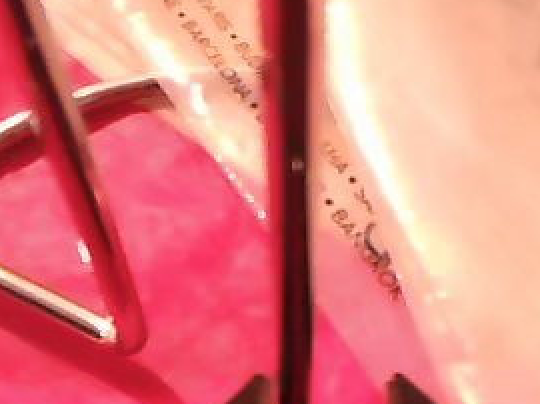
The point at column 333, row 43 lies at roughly 185 mm from the camera.
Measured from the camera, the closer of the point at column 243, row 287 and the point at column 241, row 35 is the point at column 243, row 287.
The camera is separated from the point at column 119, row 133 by 172 mm.
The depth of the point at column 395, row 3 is 190 mm.
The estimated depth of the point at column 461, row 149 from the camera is 169 mm.
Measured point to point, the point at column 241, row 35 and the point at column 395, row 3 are 34 mm apart.
